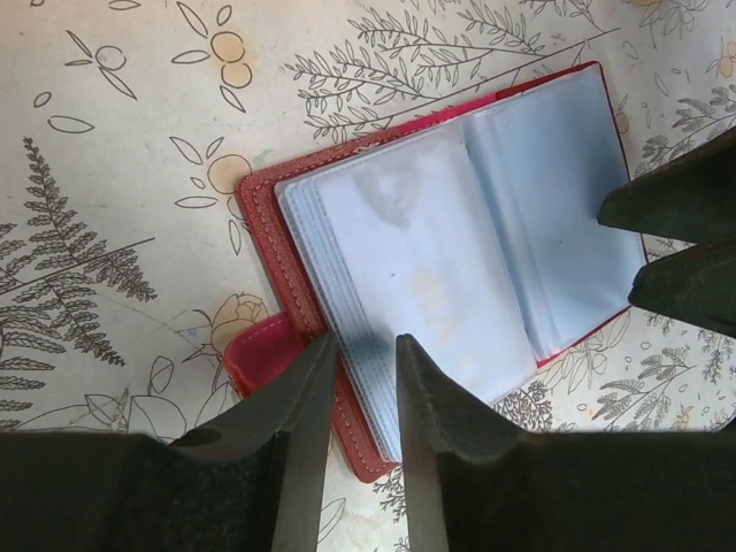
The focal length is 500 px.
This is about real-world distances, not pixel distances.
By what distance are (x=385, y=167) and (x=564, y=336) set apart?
96 mm

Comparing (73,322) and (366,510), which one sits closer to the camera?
(73,322)

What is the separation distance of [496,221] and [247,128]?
0.088 meters

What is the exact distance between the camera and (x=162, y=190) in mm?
136

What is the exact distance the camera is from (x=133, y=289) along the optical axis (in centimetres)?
13.3

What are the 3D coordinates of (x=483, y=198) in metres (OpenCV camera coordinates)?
(0.040, -0.027, 0.169)

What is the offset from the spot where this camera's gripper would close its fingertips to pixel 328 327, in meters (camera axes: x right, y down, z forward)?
(-0.011, -0.005, -0.002)

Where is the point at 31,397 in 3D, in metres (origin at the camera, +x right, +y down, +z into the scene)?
(-0.084, 0.030, 0.124)

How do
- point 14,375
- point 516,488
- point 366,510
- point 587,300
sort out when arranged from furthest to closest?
point 587,300
point 366,510
point 14,375
point 516,488

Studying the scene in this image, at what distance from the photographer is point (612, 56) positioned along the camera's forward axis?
21.4 cm

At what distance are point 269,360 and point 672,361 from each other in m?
0.197

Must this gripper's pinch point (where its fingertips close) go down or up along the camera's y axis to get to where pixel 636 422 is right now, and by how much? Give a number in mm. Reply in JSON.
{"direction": "down", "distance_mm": 47}

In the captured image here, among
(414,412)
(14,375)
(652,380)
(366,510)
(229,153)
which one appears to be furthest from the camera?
(652,380)

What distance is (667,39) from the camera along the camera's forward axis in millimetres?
230

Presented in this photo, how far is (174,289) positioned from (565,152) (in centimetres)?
14.5

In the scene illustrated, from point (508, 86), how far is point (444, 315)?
3.70 inches

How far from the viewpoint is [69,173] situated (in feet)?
0.416

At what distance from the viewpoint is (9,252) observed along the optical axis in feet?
0.398

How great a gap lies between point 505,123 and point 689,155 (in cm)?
6.7

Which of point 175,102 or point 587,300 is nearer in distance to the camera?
point 175,102

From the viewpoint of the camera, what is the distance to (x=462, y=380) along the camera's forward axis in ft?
0.544

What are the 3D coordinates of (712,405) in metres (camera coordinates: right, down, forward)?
(0.177, 0.066, 0.248)

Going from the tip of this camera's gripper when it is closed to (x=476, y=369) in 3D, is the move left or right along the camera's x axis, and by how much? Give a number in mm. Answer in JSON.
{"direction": "right", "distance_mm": 37}

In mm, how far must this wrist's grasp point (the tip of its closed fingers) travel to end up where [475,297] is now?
43

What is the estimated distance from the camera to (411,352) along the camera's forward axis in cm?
12.4

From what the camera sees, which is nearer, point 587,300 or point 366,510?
point 366,510

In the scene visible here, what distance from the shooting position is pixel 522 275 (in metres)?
0.178
